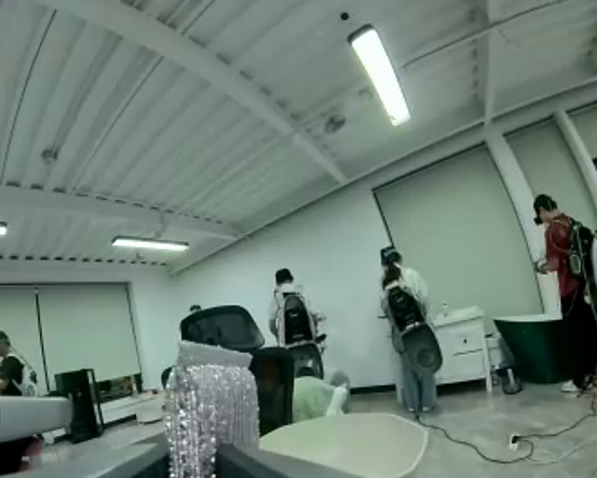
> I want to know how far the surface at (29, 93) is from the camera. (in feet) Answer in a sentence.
It's about 4.0 ft away.
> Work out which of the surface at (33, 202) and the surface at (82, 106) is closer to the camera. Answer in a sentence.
The surface at (82, 106) is nearer.
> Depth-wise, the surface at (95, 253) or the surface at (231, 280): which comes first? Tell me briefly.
the surface at (95, 253)
